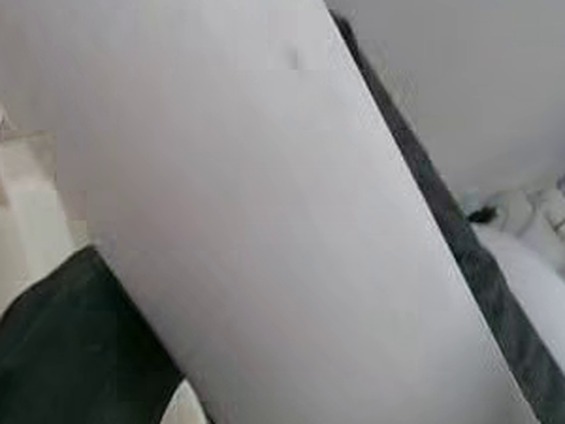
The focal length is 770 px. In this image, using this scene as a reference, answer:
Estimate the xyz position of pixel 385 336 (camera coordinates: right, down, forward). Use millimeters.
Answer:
(11, 13, 76)

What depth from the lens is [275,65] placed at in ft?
0.237

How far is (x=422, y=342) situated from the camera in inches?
3.06

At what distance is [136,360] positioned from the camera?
74mm

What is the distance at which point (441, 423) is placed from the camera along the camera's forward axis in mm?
77

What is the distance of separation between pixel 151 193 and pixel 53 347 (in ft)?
0.053

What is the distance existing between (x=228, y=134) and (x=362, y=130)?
0.015 metres

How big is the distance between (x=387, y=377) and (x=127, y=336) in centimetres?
2.6

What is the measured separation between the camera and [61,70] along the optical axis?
70mm

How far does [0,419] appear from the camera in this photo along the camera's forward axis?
0.065 metres

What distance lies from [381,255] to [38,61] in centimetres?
3.7

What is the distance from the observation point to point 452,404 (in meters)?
0.078

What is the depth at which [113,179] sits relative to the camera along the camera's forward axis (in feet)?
0.241

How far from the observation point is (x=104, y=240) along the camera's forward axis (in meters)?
0.078

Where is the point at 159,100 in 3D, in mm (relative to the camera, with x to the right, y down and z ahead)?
(-11, -10, 69)

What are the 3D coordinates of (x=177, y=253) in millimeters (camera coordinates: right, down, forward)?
(-10, 4, 74)
